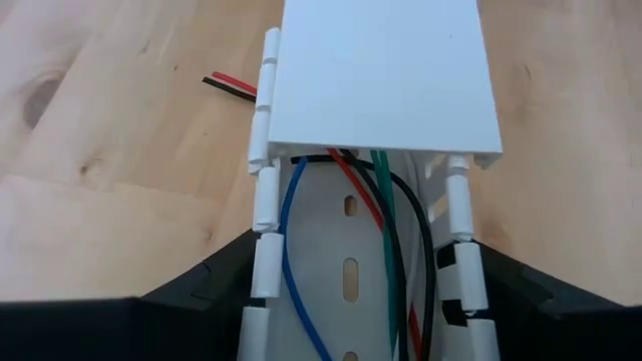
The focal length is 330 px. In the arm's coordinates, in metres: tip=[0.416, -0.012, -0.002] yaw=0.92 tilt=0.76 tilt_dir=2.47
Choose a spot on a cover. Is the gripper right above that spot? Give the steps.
Cover: at (381, 70)
Where the gripper would land: (353, 241)
Gap right in the picture ≈ 0.005 m
Gap up in the picture ≈ 0.033 m
Picture right, in the arm's axes = (cos(yaw), sin(yaw)) = (cos(0.92), sin(0.92)) = (0.606, 0.796)
Picture up, in the arm's axes = (-sin(yaw), cos(yaw)) = (-0.796, 0.606)
Move = gap right · picture right + gap up · picture up = 0.005 · (0.606, 0.796) + 0.033 · (-0.796, 0.606) = (-0.023, 0.024) m
Target = tip + move = (0.416, -0.012) + (-0.023, 0.024) = (0.393, 0.012) m
Distance to move = √((-0.023)² + 0.024²) = 0.033 m
Lined up (within 0.02 m)? 0.033 ≥ 0.02, so no
